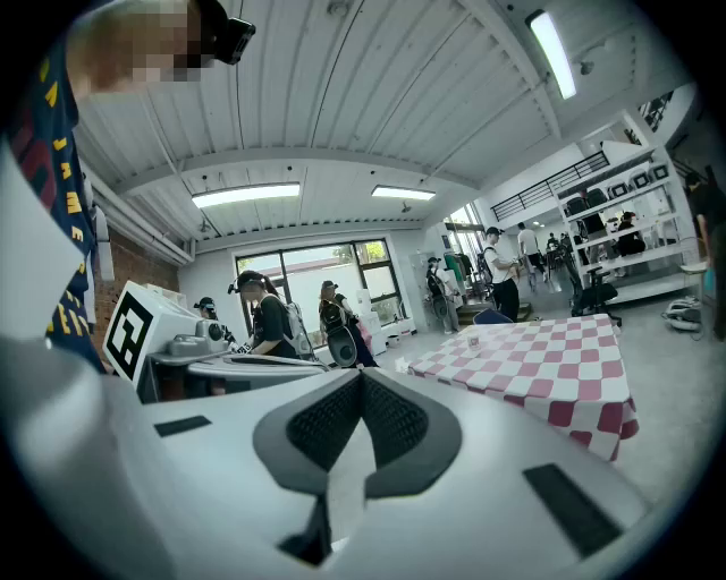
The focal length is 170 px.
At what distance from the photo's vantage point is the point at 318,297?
3616 millimetres

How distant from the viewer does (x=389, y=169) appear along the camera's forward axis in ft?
6.75

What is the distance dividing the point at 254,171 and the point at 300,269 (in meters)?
2.19

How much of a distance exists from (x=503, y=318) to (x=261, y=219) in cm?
355.7

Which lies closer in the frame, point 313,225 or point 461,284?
point 313,225

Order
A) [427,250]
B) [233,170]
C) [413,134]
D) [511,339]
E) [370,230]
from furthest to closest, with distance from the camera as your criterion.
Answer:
[427,250] → [370,230] → [413,134] → [233,170] → [511,339]

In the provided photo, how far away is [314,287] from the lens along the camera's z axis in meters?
3.62

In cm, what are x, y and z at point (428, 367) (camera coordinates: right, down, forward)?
(29.0, 36.2, 69.1)

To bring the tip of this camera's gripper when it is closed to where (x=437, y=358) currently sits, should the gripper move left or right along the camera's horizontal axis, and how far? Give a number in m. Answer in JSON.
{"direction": "right", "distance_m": 0.365}

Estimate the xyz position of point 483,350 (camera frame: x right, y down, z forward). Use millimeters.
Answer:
(549, 293, 657)

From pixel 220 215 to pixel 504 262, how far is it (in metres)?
4.24

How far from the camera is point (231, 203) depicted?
6.482 feet

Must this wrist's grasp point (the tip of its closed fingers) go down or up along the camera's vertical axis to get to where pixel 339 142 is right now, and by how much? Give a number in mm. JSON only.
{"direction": "up", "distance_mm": 1705}

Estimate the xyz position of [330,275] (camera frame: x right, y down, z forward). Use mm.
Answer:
(-727, -237, 3812)

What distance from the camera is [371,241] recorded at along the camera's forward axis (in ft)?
14.25

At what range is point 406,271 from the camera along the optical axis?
3.88 m

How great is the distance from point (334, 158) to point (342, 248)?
2.43 m

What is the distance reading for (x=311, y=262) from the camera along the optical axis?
3691mm

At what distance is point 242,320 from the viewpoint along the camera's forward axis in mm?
2723

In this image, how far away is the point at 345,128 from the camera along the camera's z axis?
143.7 cm

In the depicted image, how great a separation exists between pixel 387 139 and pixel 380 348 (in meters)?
3.48

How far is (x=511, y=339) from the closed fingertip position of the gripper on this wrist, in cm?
90.3

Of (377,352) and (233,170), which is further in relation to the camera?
(377,352)

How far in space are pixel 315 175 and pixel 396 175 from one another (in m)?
1.26

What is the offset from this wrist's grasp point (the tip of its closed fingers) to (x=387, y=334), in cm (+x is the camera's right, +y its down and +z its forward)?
(53.3, 99.0, 346.5)

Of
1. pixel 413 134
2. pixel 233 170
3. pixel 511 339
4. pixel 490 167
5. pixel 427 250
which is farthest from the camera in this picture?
pixel 427 250

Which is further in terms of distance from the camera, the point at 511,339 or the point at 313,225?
the point at 313,225
